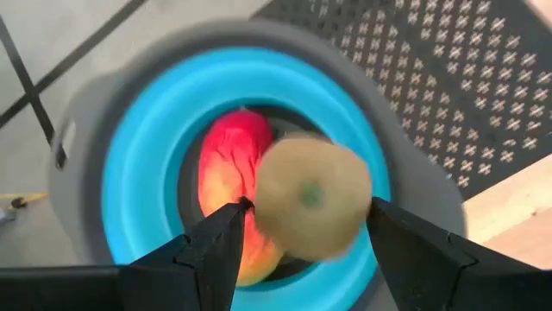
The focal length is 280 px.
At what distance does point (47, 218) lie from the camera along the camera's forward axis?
1380mm

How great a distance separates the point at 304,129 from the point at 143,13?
1.58 meters

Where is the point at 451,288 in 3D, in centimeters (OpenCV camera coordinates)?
(3.8, 2.8, 6.0)

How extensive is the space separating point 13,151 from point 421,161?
2.01 metres

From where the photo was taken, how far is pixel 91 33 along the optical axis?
4.926 ft

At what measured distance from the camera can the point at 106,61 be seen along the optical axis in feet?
4.81

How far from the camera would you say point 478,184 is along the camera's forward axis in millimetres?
193

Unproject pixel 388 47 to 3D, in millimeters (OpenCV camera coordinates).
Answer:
(84, -84, 212)

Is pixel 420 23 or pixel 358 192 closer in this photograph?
pixel 358 192

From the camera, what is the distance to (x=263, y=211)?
106 millimetres

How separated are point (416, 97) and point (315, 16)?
101 millimetres

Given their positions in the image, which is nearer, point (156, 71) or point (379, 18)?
point (156, 71)

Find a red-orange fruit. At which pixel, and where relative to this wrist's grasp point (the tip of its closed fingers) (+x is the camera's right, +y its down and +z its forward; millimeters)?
(226, 176), offset (-44, -7, 74)

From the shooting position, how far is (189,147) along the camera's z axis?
0.22m

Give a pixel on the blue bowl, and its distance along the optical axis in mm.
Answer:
[142, 164], 201 mm

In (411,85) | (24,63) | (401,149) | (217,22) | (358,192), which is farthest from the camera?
(24,63)

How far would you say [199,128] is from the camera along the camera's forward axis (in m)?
0.22

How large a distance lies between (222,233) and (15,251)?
6.409ft

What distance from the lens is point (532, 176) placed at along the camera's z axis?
0.30 metres
